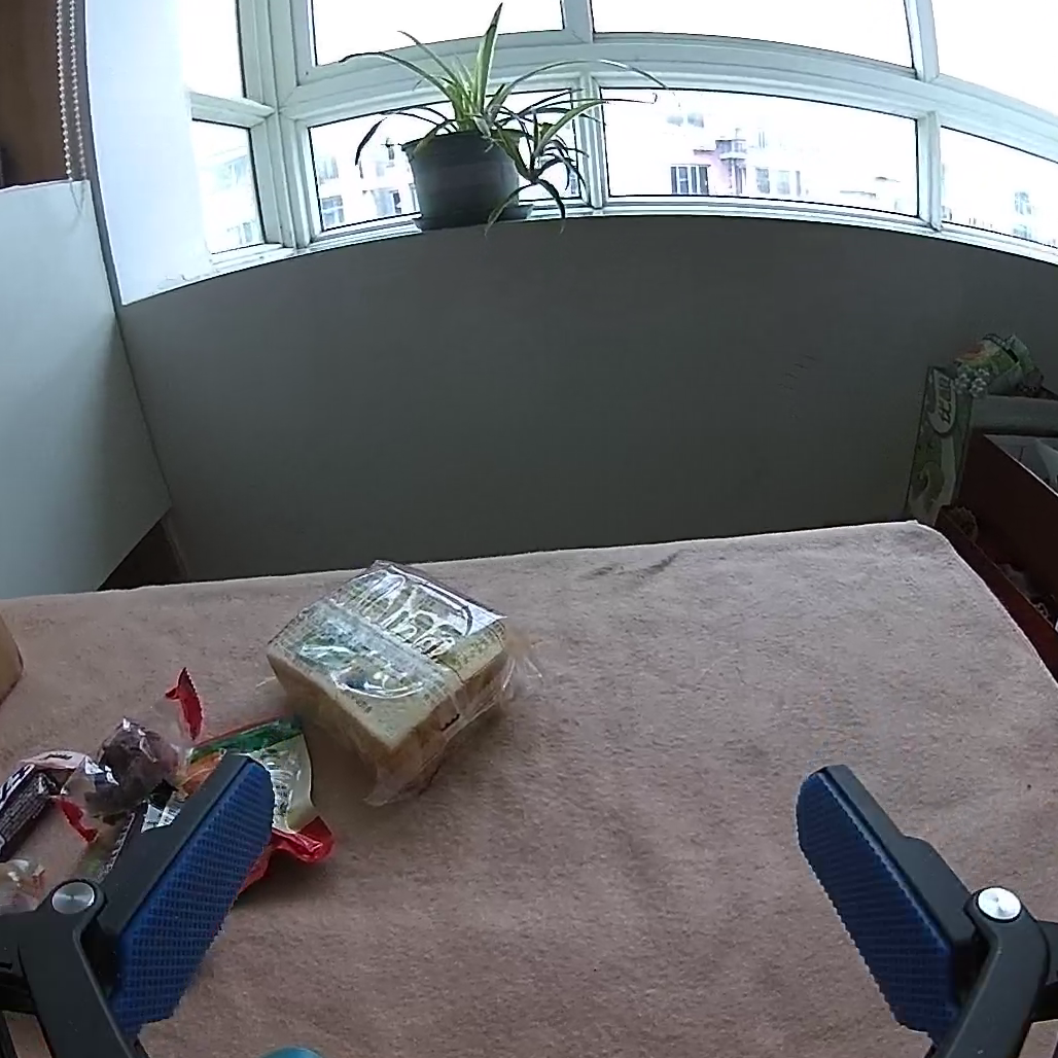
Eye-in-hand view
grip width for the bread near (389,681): 0.09 metres
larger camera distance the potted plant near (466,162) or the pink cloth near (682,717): the potted plant
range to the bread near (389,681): 0.25 metres
